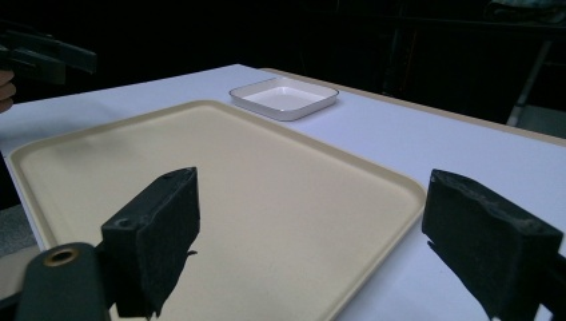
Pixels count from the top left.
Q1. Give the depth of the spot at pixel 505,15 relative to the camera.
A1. Around 105cm

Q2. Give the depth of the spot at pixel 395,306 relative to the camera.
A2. Around 18cm

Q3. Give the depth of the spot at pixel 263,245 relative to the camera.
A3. Around 22cm

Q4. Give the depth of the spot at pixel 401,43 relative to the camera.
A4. Around 154cm

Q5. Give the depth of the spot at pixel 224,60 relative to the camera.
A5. Around 114cm

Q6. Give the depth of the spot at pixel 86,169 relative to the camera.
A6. Around 32cm

